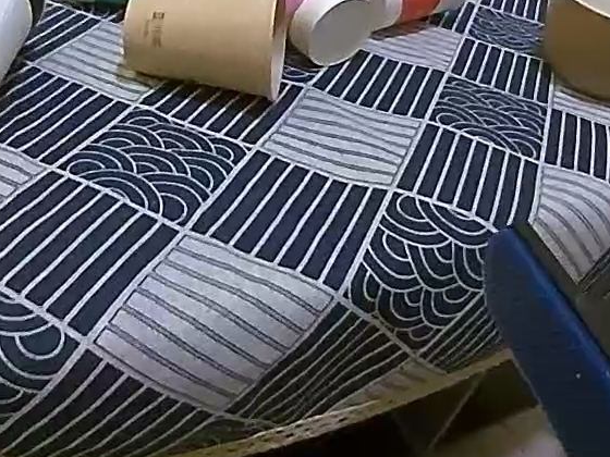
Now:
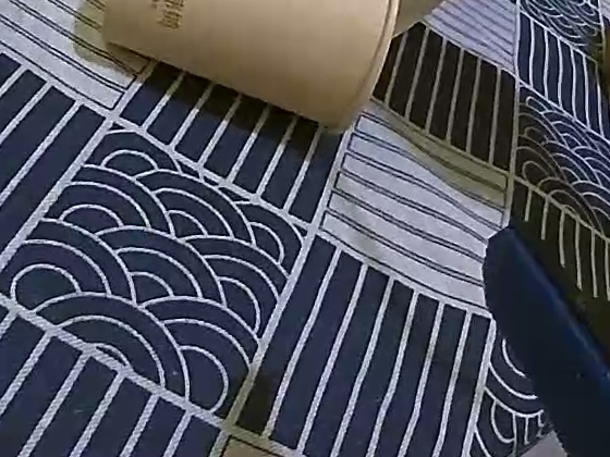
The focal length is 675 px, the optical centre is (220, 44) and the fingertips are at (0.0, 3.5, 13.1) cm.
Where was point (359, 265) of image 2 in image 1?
[287, 164]
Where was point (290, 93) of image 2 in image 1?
[238, 78]
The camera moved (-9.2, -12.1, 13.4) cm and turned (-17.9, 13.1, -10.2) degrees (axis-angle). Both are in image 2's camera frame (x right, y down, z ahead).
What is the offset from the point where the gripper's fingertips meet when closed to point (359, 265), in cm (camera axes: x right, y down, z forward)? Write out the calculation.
Same point in image 1: (287, 164)
Lens distortion: large, but it has little effect on this depth
With the camera's turn undone = (287, 164) rotated by (17.9, -13.1, 10.2) degrees = (128, -52)
Shift in y = -52 − 265 = -317 px
Pixels from centre = -52 − 44 = -96 px
Depth = (focal length × move down − pixels from centre × move ahead) / shift = (675 × (-12.1) − (-96) × 13.4) / (-317) = (-8167.5 − (-1286.4)) / (-317) = -6881.1 / (-317) = 21.7 cm
Right of the camera ≈ 4.7 cm
Down from the camera ≈ 7.5 cm
From the fingertips = (right, down, depth) − fingertips = (4.7, 7.5, 21.7) − (0.0, 3.5, 13.1) = (4.7, 4.0, 8.6) cm
Between the fingers? no
